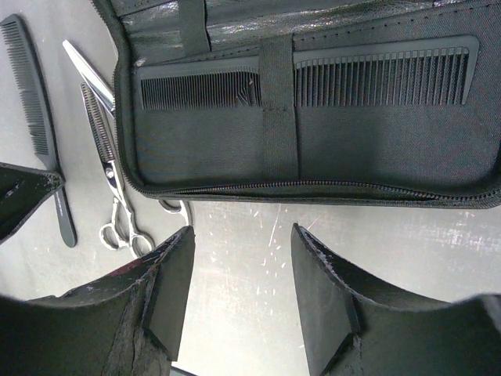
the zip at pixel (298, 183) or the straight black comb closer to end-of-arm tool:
The zip.
